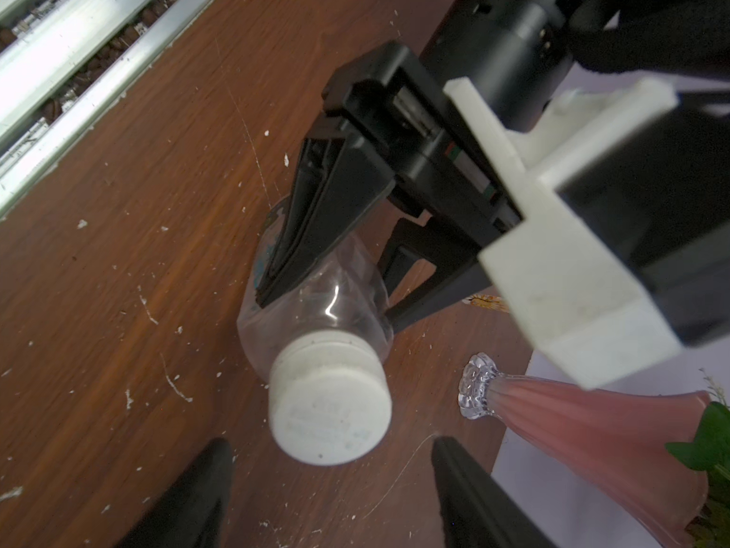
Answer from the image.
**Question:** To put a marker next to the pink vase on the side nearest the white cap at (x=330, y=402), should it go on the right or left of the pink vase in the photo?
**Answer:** left

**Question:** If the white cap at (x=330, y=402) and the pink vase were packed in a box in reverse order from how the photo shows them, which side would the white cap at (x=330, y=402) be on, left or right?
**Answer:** right

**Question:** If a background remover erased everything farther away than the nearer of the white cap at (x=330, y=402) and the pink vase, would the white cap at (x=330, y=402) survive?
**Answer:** yes

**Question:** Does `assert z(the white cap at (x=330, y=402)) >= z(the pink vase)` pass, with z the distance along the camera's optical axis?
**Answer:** no

